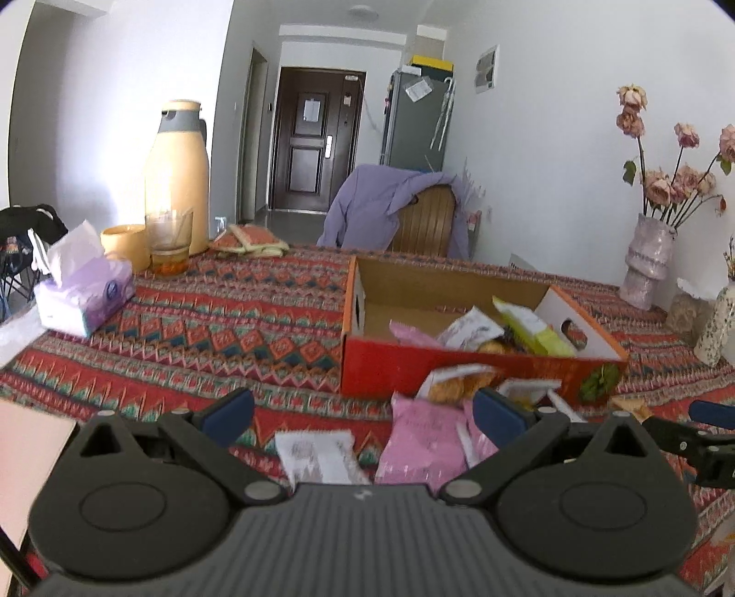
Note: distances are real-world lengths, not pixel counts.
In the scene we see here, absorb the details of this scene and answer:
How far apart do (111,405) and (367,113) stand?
15.812 ft

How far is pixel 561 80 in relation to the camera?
1128 mm

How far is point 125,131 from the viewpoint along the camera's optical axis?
2.138 metres

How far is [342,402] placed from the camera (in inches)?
12.37

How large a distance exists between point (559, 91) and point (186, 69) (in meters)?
2.646

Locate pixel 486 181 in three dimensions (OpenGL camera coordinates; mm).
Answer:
(793, 812, -2036)

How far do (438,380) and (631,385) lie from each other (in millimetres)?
347

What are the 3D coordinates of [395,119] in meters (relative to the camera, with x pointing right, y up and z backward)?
(0.285, 1.702, -2.797)

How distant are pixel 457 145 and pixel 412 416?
9.282 feet

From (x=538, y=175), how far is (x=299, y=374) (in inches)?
61.94

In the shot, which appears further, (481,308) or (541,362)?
(481,308)

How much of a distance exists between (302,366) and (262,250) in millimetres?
361

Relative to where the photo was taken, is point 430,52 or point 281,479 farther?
point 430,52

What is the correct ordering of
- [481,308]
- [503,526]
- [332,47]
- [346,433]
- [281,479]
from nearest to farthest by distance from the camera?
[503,526]
[281,479]
[346,433]
[481,308]
[332,47]

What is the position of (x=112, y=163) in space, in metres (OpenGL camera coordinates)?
(-2.227, 1.267, -2.237)

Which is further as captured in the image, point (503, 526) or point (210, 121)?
point (210, 121)

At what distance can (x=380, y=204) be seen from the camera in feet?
4.156

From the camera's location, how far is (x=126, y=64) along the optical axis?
72.80 inches

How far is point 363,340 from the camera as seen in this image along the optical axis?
28.6 cm

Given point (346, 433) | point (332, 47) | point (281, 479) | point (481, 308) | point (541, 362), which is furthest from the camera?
point (332, 47)

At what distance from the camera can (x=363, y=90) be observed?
13.332 feet

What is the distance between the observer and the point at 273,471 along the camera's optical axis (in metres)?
0.230

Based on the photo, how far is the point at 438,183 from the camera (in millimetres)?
1254
